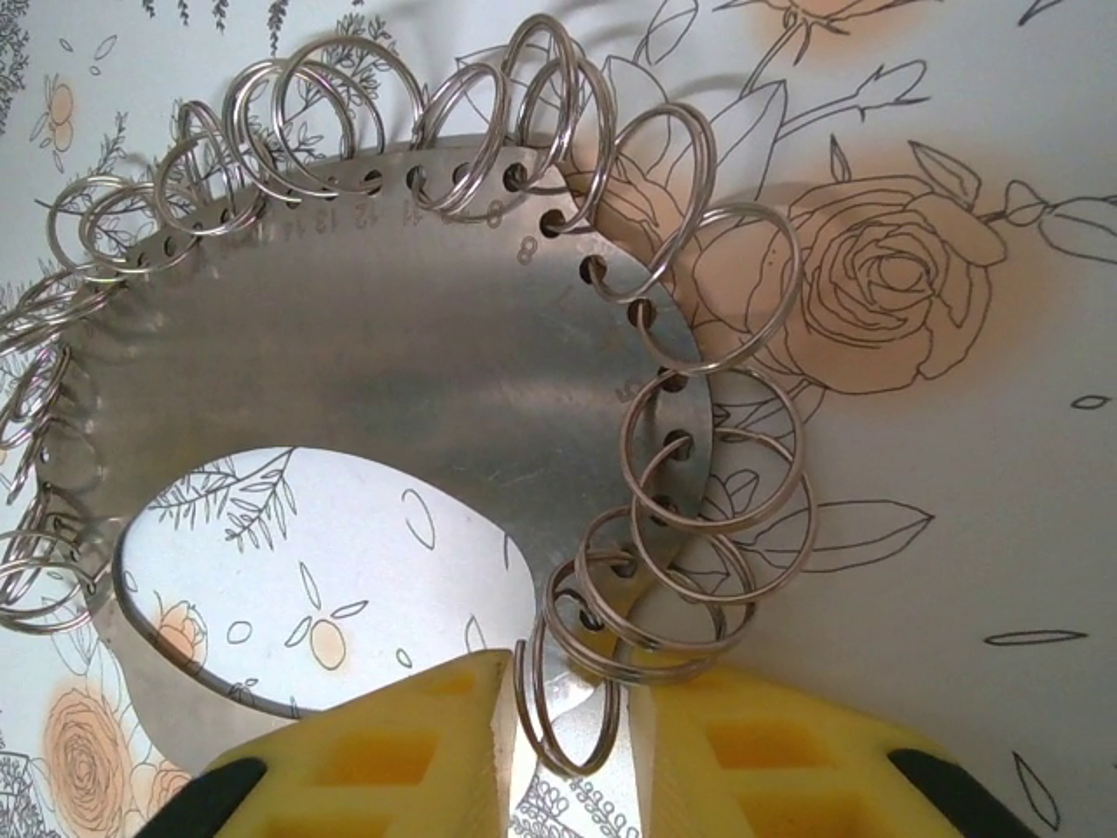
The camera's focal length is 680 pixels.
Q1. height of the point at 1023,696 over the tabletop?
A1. It's 0.000 m up.

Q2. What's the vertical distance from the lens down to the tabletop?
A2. The camera is at 0.089 m.

